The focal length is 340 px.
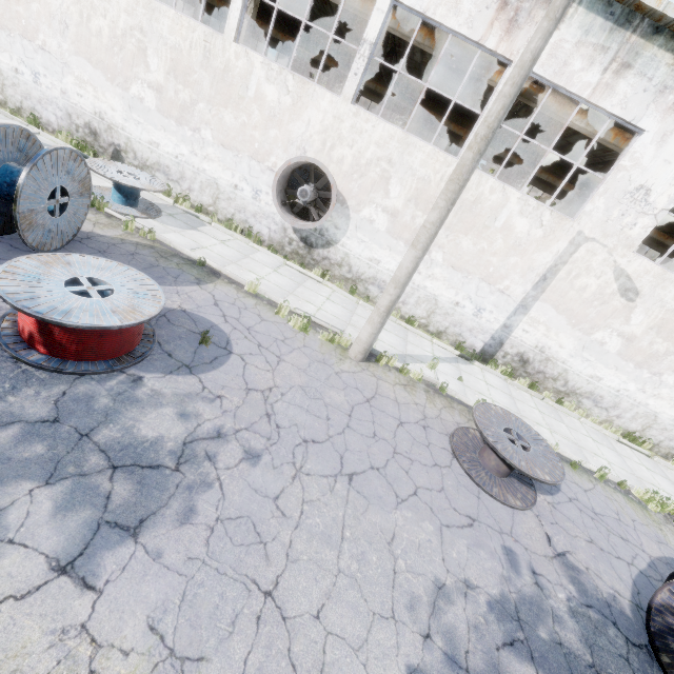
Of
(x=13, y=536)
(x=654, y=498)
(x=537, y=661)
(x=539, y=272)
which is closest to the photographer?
(x=13, y=536)

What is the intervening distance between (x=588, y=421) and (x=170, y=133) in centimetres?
1810

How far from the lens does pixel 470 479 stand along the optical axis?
6.77m

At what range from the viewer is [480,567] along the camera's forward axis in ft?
17.0

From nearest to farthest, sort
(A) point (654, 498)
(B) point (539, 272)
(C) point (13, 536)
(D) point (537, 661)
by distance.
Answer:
(C) point (13, 536), (D) point (537, 661), (A) point (654, 498), (B) point (539, 272)

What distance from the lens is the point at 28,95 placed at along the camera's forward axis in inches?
490

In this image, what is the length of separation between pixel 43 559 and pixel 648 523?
470 inches

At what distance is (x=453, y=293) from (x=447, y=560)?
8.90 m

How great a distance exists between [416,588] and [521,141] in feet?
95.0

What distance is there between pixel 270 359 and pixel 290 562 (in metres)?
3.93

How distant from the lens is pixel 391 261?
39.5ft

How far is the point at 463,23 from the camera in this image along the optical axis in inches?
359

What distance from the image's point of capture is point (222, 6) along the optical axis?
22797 mm

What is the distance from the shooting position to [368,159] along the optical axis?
10906 mm

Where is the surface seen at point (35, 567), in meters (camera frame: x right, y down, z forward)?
(-2.75, 2.10, 3.08)

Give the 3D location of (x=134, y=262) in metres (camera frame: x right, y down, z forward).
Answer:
(-4.79, -1.75, 7.96)

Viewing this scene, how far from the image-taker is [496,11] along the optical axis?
8.89 m

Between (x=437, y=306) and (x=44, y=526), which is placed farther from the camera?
(x=437, y=306)

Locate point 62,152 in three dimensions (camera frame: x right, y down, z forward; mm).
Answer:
(-5043, -3398, 6195)

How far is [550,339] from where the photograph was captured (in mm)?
11922

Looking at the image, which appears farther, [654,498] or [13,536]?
[654,498]

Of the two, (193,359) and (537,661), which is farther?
(193,359)

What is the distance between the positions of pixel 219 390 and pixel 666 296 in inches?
532
